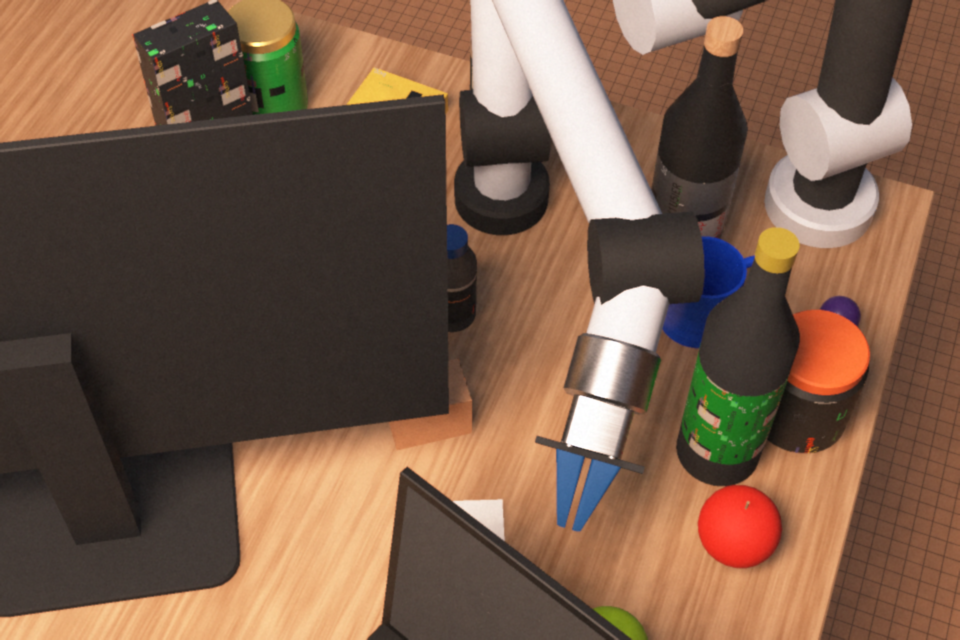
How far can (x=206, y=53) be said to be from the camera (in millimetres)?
1331

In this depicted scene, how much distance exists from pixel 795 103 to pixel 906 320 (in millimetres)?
956

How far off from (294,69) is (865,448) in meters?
0.68

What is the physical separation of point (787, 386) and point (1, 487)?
0.69m

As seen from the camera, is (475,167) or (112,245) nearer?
(112,245)

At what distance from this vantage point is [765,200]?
144.5 centimetres

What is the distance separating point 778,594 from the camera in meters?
1.20

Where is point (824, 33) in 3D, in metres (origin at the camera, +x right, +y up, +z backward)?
(0.626, 0.521, -2.560)

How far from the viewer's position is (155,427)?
1128 mm

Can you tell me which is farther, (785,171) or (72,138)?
(785,171)

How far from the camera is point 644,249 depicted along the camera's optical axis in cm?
109.1

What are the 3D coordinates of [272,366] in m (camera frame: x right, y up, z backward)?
(-0.160, -0.036, -1.085)

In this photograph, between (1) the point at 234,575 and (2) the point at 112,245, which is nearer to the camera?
(2) the point at 112,245

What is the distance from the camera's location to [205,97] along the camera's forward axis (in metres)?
1.37

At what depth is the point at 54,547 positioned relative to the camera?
1206 millimetres

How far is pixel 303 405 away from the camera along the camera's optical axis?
113.7 cm

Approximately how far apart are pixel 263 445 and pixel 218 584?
142mm
